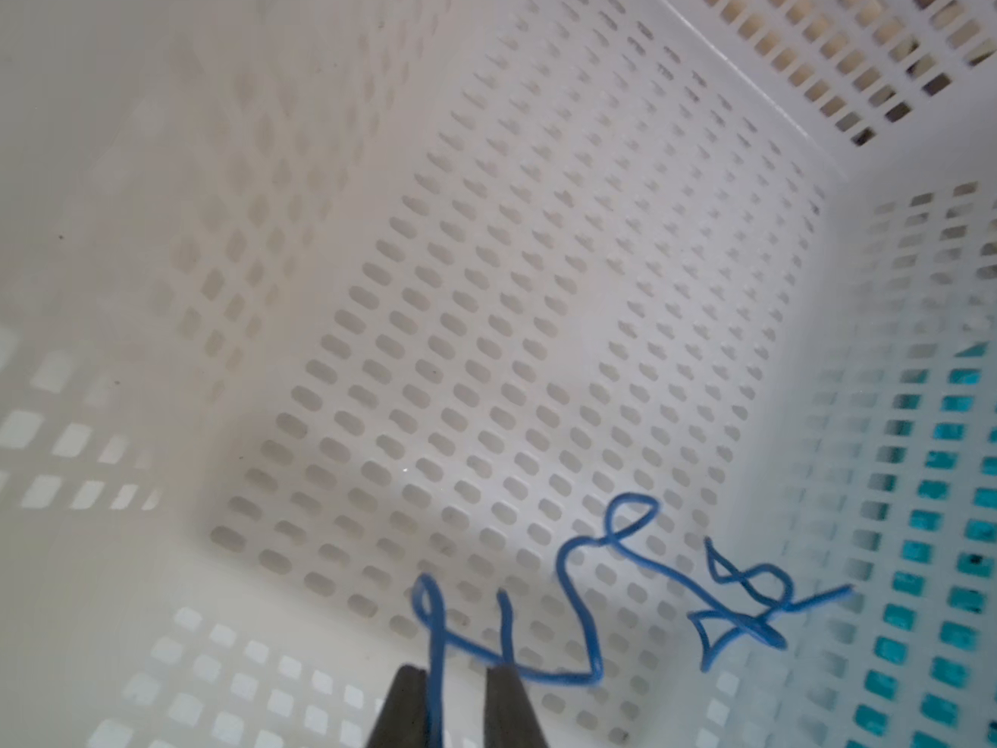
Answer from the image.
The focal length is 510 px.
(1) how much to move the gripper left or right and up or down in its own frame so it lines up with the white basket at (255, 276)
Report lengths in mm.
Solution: 60 mm to the left / 52 mm up
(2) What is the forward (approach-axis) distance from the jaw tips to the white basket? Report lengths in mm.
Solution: 88 mm
